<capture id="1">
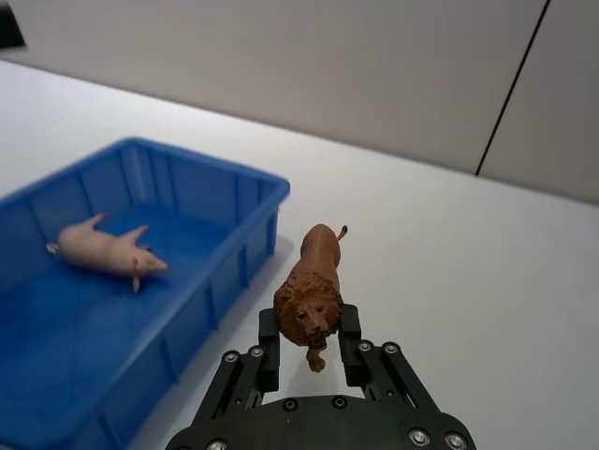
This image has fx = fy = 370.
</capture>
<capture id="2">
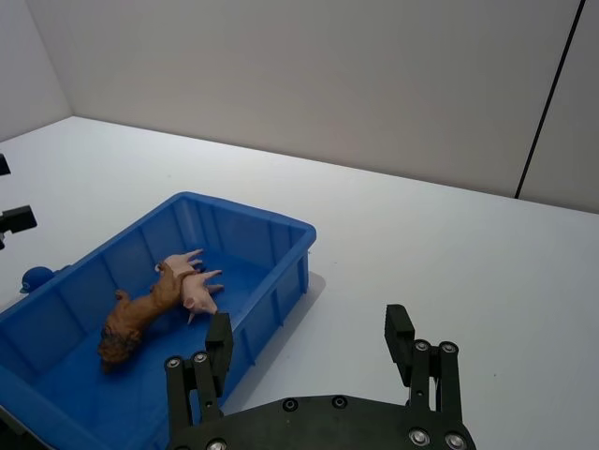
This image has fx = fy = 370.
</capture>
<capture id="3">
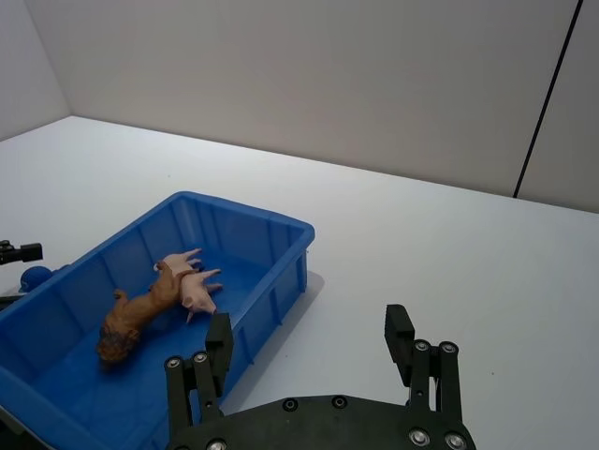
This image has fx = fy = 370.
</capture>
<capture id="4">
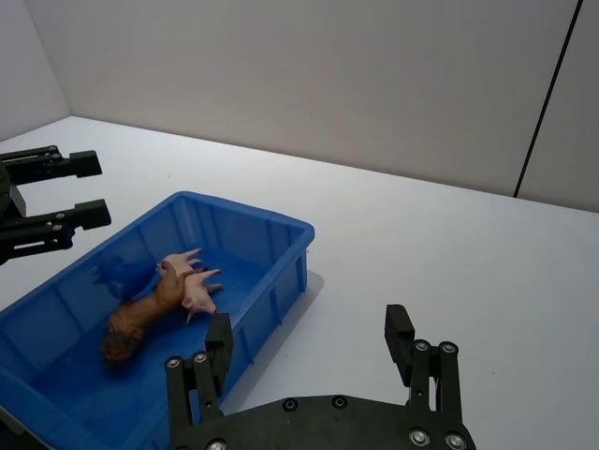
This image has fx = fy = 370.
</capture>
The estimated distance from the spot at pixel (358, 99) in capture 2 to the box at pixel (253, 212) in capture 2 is 10.5 inches.
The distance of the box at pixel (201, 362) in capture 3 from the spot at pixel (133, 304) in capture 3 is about 8.6 inches.
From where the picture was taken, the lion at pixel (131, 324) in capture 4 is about 12.7 inches away.
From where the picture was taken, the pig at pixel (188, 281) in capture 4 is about 14.1 inches away.
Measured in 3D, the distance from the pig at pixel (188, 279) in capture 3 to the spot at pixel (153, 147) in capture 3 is 16.8 inches.
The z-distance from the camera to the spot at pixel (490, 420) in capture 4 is 10.6 inches.
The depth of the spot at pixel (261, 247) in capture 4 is 15.6 inches.
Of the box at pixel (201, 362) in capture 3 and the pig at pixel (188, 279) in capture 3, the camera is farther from the pig.
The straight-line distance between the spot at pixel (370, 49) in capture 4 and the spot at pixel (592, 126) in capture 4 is 10.9 inches.
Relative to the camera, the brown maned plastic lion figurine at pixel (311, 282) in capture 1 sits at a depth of 6.6 inches.
